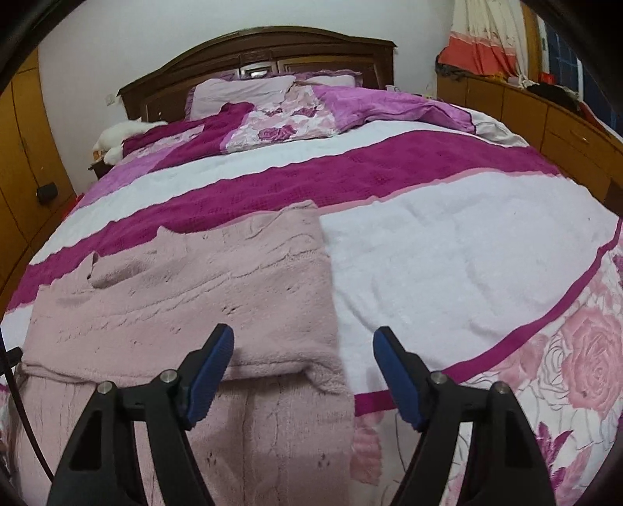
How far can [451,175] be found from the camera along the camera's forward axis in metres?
0.245

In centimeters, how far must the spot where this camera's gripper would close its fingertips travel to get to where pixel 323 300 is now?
3.0

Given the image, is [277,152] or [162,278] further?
[277,152]

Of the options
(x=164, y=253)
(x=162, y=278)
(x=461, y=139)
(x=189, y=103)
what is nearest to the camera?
(x=162, y=278)

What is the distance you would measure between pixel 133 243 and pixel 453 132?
614 mm

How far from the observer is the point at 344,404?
0.118 metres

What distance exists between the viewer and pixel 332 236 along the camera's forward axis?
0.222 metres

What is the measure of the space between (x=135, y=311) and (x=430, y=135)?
0.504 metres

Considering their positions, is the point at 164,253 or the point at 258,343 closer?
the point at 258,343

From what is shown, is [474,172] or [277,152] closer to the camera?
[474,172]

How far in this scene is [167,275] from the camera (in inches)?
7.64

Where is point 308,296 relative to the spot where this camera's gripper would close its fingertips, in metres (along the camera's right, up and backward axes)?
(0.004, 0.017, -0.023)

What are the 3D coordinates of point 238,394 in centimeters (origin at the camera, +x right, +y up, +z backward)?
(-3.9, -8.0, -13.0)

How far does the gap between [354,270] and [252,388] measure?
4.70 inches

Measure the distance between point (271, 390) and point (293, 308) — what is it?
5.4 centimetres

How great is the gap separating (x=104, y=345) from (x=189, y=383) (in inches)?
6.15

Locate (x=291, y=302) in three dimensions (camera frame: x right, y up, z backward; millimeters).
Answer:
(-6, -24, -152)

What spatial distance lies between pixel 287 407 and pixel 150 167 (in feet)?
2.638

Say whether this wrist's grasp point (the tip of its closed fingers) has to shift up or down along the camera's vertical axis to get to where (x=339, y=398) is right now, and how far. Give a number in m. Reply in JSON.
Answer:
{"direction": "down", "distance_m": 0.040}

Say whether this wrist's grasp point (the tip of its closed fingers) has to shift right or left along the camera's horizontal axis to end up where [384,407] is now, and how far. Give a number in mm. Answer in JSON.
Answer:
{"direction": "right", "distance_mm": 49}

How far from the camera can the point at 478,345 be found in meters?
0.125

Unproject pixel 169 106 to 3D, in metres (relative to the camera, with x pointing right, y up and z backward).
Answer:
(-0.884, 1.071, -1.149)

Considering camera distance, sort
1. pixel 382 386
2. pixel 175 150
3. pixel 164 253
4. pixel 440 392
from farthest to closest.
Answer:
pixel 175 150 → pixel 164 253 → pixel 382 386 → pixel 440 392

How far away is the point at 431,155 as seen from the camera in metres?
0.289

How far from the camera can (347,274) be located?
18.9 cm

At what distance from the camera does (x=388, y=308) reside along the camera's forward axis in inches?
6.35

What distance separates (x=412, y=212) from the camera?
0.225m
